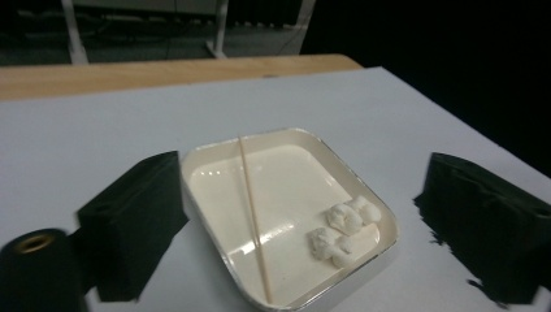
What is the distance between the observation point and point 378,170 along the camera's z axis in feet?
1.040

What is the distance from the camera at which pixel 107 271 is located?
0.063 m

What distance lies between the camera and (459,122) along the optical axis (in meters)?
0.467

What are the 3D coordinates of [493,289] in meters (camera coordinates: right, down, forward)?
(0.050, 0.030, 0.064)

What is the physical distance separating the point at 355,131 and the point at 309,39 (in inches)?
45.01

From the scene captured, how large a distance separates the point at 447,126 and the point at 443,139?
4.9cm

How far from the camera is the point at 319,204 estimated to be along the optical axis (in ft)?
0.840

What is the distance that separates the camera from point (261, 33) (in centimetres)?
223.8

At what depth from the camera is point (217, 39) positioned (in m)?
1.693

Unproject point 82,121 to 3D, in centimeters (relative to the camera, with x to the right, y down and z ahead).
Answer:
(-17.9, -3.2, 26.0)

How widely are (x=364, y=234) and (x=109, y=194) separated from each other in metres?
0.218

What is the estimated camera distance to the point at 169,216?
0.082 m

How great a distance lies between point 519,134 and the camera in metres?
0.679

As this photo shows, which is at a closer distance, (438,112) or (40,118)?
(40,118)

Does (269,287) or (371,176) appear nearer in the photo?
(269,287)

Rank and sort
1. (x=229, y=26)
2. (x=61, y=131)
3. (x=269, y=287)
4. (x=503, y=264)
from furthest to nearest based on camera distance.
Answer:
(x=229, y=26), (x=61, y=131), (x=269, y=287), (x=503, y=264)

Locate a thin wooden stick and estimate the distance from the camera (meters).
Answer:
(251, 209), 0.234 meters

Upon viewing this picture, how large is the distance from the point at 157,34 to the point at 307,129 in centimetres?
182.5
